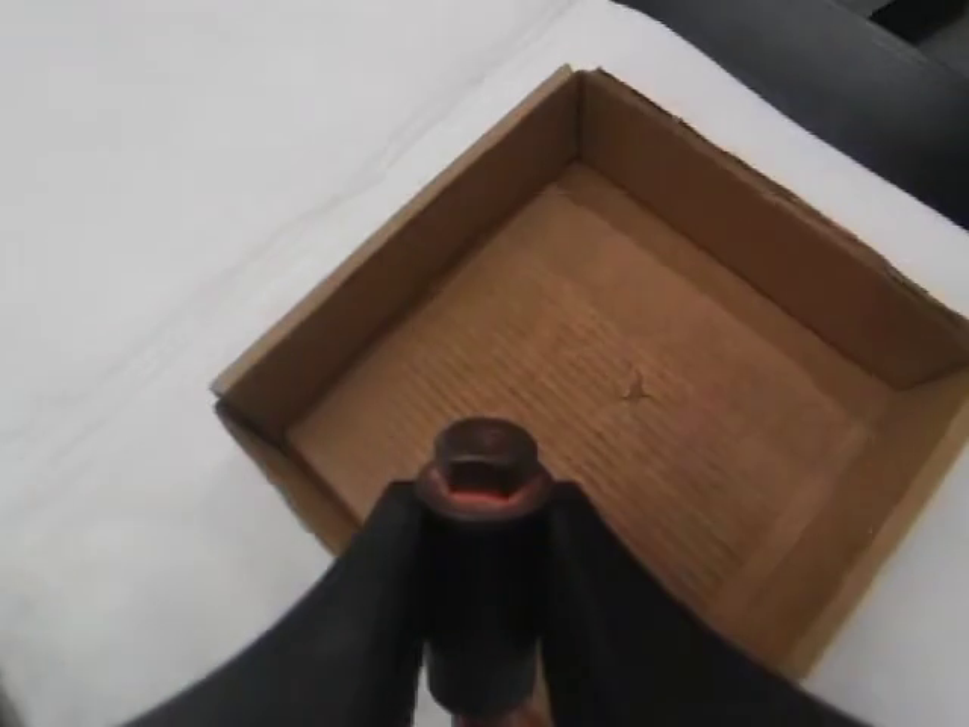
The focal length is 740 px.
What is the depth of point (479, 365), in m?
0.25
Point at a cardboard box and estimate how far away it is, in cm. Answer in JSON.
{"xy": [712, 359], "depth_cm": 24.8}
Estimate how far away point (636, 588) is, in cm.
8.5
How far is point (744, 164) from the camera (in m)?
0.23
